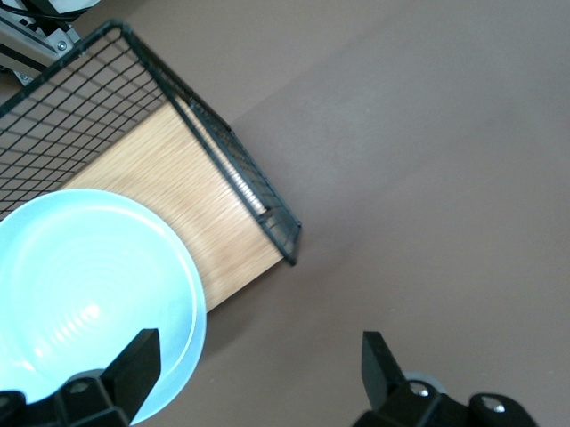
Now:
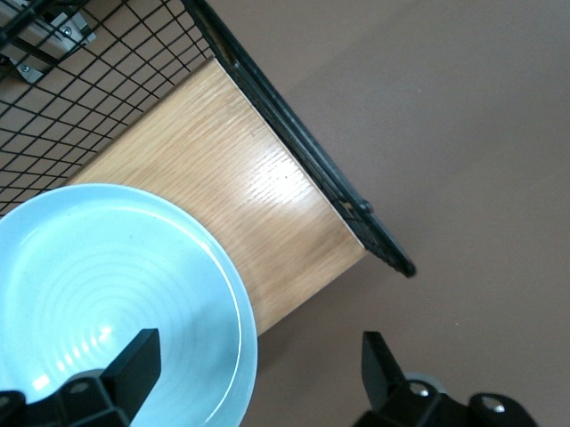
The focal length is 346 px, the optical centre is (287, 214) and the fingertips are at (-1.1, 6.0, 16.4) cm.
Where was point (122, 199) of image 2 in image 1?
[105, 201]
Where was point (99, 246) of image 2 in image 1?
[87, 237]
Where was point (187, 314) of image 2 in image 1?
[156, 292]
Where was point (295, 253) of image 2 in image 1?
[239, 246]
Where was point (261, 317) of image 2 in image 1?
[213, 296]
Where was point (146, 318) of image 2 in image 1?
[125, 294]
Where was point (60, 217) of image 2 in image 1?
[55, 214]
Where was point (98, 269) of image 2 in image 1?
[87, 255]
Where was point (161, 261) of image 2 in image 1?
[137, 249]
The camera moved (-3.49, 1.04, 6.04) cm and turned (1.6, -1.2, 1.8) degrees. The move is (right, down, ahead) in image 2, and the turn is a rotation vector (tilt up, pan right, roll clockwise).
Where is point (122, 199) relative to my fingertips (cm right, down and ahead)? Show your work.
Same point in image 1: (105, 201)
Lens distortion: small
Corrected for the turn = (105, 201) rotated by (-1.6, 1.2, -1.8) degrees = (114, 216)
Shift in y = 216 - 199 = 17 px
Pixels from centre = 216 - 214 = 2 px
Depth = (focal length * move down - pixels from centre * move ahead) / shift = (346 * 1.04 - 2 * 6.04) / 17 = (359.84 - 12.08) / 17 = 347.76 / 17 = 20.5 cm
Right of the camera = (x - centre x) * depth / focal length = (122 - 287) * 20.5 / 346 = -9.8 cm
Down from the camera = (y - centre y) * depth / focal length = (199 - 214) * 20.5 / 346 = -0.9 cm
From the fingertips = (right, down, depth) - fingertips = (-9.8, -0.9, 20.5) - (-1.1, 6.0, 16.4) = (-8.7, -6.9, 4.1) cm
Between the fingers? no
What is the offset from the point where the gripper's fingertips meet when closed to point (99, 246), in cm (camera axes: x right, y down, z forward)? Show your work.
Same point in image 1: (87, 237)
Lens distortion: small
Corrected for the turn = (87, 237) rotated by (-1.6, 1.2, -1.8) degrees = (97, 253)
Shift in y = 253 - 246 = 7 px, too small to triangulate
Estimated depth: about 21.1 cm
Right of the camera = (x - centre x) * depth / focal length = (99 - 287) * 21.1 / 346 = -11.5 cm
Down from the camera = (y - centre y) * depth / focal length = (246 - 214) * 21.1 / 346 = 2.0 cm
From the fingertips = (right, down, depth) - fingertips = (-11.5, 2.0, 21.1) - (-1.1, 6.0, 16.4) = (-10.4, -4.0, 4.7) cm
Between the fingers? no
